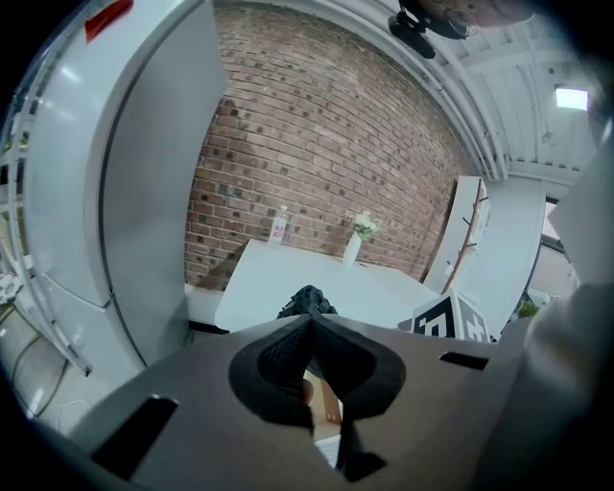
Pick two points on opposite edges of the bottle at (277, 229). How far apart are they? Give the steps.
Physical size ≈ 20.4 cm
Edges: (273, 246), (284, 205)
Apparent size = √((284 - 273)² + (246 - 205)²) = 42 px
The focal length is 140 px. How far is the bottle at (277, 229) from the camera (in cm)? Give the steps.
Depth = focal length · physical size / apparent size = 140 · 20.4 / 42 = 68.0 cm
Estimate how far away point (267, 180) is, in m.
0.69
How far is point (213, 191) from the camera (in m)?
0.63
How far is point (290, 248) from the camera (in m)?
0.81
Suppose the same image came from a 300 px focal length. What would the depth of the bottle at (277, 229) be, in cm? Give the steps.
Depth = focal length · physical size / apparent size = 300 · 20.4 / 42 = 145.7 cm
